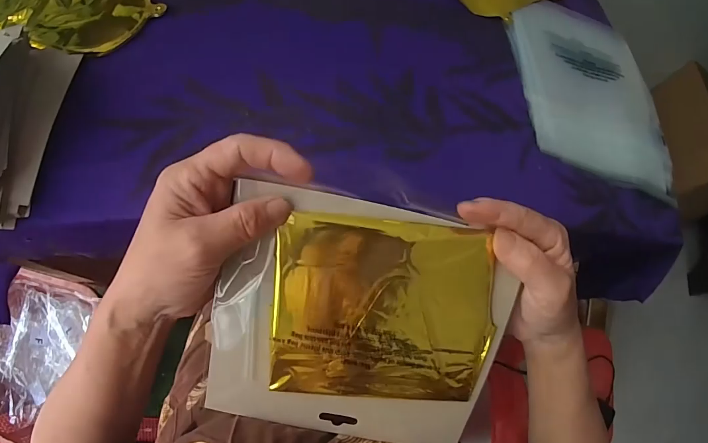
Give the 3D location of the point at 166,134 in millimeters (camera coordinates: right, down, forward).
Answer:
(-149, -75, 301)

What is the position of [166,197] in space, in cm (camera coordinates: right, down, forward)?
(-10.1, -1.6, 20.4)

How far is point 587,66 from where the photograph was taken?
1.367 ft

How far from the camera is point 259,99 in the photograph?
32.4 centimetres

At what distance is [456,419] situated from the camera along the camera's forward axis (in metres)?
0.269

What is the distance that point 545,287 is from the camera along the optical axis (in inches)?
9.23

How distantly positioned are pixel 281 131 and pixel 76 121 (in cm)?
18.0

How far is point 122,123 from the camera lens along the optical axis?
29.3 centimetres

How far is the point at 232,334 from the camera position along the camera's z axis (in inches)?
9.79

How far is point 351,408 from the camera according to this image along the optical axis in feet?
0.871

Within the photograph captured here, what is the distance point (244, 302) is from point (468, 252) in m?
0.145

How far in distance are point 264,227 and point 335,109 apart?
151mm

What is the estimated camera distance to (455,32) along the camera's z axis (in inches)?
15.49

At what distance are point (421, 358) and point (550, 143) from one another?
0.258 m

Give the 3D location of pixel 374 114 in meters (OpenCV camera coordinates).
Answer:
(0.019, -0.092, 0.339)

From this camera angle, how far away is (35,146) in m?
0.265
